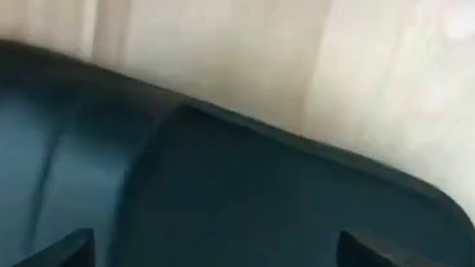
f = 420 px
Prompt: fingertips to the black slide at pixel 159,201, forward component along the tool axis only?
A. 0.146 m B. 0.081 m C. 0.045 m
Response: C

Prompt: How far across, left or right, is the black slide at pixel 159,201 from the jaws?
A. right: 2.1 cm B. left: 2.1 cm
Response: B

